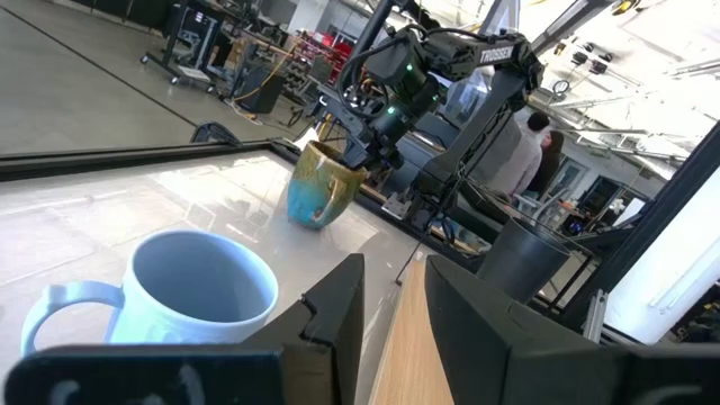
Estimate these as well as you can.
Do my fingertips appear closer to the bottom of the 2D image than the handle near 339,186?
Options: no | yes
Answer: yes
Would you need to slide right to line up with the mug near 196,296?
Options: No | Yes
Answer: No
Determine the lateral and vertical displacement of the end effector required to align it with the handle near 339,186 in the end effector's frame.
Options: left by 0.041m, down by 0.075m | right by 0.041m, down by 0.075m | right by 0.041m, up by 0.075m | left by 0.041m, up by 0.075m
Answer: left by 0.041m, down by 0.075m
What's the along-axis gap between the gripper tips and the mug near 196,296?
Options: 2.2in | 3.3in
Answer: 3.3in
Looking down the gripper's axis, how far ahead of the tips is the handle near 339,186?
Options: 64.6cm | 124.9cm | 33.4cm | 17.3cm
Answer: 33.4cm
